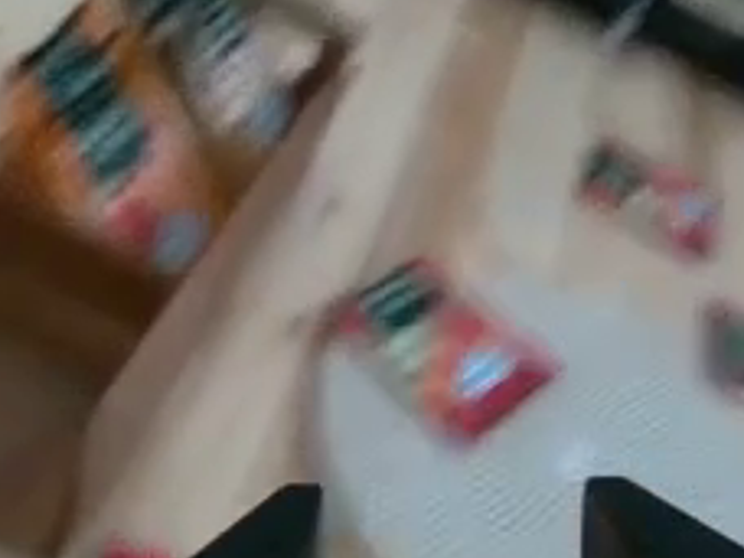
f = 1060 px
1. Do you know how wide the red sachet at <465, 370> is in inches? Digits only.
2.7
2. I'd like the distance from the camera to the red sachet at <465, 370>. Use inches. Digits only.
15.2
